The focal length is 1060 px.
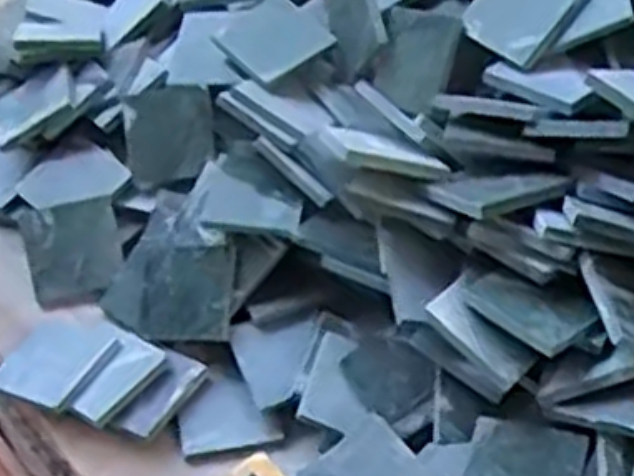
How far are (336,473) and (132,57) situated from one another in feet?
0.89

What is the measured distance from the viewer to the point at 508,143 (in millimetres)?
465

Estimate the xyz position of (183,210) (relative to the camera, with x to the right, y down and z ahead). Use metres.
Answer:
(-0.071, -0.014, 0.562)

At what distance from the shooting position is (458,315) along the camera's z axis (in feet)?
1.48

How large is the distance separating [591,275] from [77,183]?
0.945 feet

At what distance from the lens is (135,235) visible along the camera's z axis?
0.58 metres

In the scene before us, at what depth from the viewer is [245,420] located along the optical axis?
0.52m

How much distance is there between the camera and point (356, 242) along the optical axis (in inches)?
20.64

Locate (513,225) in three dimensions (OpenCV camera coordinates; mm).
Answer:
(84, -5, 450)

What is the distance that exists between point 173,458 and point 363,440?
3.71 inches

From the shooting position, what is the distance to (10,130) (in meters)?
0.59

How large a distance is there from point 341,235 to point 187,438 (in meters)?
0.12

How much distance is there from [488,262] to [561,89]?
0.09 m

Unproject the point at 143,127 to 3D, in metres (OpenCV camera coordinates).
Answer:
(-0.094, -0.060, 0.580)

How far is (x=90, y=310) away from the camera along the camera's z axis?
550mm

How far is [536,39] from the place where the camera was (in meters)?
0.49

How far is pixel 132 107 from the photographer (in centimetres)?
58.2

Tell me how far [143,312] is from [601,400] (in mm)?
236
